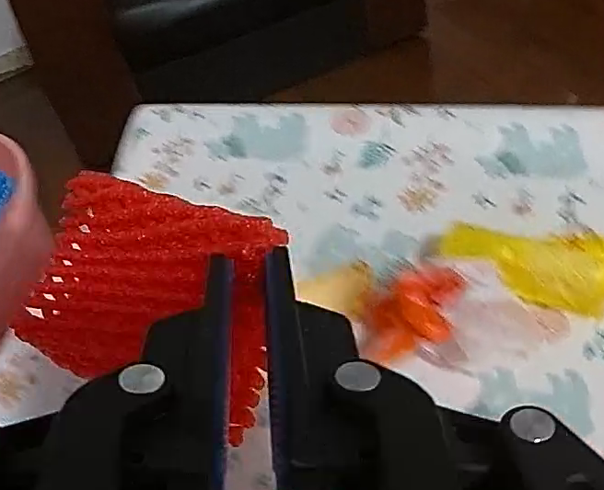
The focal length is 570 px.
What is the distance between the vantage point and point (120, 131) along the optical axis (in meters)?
1.16

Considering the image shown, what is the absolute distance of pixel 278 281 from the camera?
115 millimetres

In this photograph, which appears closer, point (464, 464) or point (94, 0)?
point (464, 464)

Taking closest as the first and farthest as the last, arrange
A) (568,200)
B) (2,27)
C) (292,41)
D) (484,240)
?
(484,240)
(568,200)
(292,41)
(2,27)

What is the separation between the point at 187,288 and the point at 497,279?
0.466 feet

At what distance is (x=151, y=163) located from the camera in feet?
1.25

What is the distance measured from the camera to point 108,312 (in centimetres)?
16.1

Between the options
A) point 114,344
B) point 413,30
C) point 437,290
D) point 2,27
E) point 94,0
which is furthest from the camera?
point 2,27

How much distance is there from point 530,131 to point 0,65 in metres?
1.81

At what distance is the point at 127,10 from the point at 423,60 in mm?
706

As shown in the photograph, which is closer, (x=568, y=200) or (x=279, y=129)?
(x=568, y=200)

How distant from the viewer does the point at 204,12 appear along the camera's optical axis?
1035 mm

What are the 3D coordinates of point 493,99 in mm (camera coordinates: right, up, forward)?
(423, 299, 1157)

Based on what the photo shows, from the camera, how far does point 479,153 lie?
0.33 m

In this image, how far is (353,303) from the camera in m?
0.27

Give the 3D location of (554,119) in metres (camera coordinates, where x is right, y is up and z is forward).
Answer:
(0.161, 0.072, 0.328)

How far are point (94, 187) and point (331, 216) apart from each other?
0.17m

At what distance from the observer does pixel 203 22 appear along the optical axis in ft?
3.44

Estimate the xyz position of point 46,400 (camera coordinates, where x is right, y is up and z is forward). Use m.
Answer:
(-0.129, -0.087, 0.269)

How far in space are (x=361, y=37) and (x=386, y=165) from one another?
101.7 centimetres

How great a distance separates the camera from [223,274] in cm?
11.6

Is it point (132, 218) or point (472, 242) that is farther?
point (472, 242)

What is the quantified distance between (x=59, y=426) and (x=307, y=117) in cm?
32.5
